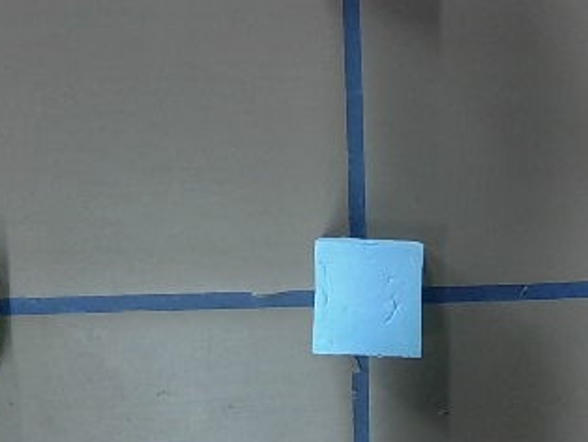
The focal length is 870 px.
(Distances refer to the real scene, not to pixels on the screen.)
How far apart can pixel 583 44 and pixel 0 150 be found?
1.138ft

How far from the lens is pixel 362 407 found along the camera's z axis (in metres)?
0.52

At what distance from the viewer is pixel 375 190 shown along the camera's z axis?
1.697 feet

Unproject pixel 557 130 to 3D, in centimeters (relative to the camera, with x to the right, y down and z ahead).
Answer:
(15.7, -5.5, 50.9)

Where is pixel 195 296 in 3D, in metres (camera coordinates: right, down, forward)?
(-0.058, 0.045, 0.526)

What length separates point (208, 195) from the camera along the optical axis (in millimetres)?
524

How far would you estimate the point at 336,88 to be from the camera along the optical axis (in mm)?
517

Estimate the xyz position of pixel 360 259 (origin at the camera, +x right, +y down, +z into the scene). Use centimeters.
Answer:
(3.5, 2.0, 46.0)

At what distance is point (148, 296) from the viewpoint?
52.8 cm

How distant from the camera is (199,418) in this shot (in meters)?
0.53

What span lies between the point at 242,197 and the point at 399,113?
0.11 m

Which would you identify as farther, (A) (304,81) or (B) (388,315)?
(A) (304,81)

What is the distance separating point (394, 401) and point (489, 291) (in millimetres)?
89

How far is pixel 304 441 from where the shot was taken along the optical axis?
524mm

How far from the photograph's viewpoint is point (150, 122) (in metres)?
0.53

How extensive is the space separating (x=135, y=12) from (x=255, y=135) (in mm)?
98

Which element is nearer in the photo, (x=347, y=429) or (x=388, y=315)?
(x=388, y=315)

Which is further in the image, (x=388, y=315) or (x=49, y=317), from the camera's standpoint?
(x=49, y=317)

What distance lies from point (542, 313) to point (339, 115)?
0.17 meters

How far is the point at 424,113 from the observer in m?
0.51

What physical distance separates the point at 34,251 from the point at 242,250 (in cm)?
12.1
